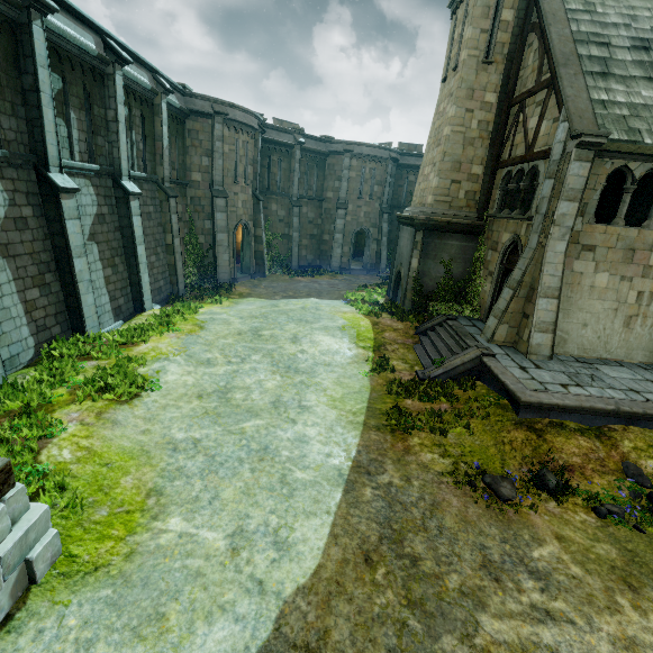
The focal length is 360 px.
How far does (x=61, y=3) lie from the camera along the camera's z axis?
10.2m

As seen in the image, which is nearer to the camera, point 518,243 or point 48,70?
point 48,70

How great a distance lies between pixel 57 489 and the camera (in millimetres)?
6018

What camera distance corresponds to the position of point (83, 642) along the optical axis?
14.4ft

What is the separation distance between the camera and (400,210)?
32840 mm

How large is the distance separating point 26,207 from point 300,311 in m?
10.4

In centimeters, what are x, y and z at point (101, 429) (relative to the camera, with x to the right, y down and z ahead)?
(-484, 222, 773)

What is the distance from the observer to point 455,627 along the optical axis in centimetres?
498

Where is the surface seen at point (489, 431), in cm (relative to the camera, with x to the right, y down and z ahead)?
(417, 267, 929)

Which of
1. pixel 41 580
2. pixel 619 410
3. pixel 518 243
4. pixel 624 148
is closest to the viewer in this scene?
pixel 41 580

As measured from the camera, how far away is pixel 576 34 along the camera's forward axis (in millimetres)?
12492

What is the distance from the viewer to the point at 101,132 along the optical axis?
1281 cm

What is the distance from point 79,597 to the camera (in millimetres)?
4832

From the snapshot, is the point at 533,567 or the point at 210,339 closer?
the point at 533,567

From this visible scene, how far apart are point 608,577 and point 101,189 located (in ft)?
56.5

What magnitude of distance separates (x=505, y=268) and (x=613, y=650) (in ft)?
40.1

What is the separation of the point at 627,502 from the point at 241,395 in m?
9.10

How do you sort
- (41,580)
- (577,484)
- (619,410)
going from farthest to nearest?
(619,410) → (577,484) → (41,580)

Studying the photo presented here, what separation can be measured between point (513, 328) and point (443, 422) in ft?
17.4

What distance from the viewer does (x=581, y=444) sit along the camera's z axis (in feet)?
29.0

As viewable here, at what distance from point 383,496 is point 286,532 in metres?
2.14

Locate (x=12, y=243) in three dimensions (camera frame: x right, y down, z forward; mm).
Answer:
(-8317, -2214, 9435)
